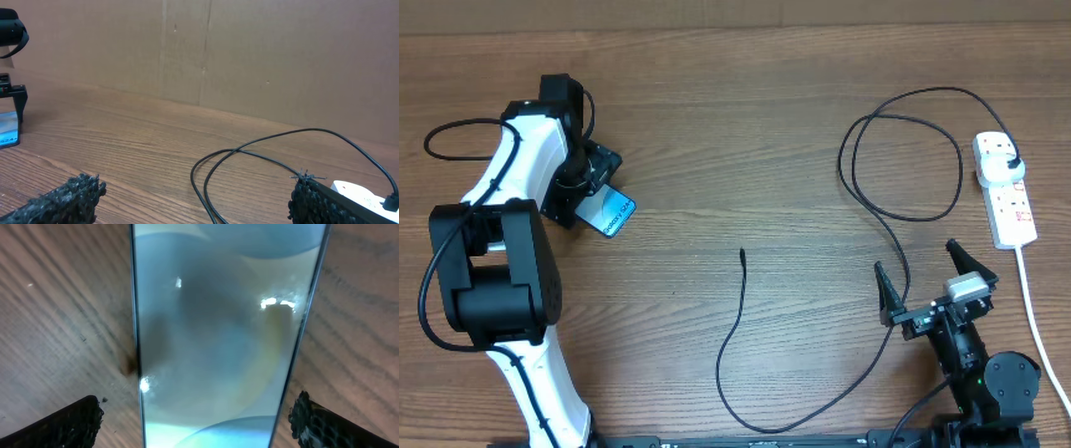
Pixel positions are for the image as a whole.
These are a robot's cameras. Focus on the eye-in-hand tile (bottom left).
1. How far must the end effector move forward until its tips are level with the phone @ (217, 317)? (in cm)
The phone @ (217, 317): 1.3 centimetres.
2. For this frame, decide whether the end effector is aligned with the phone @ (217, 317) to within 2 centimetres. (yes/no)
no
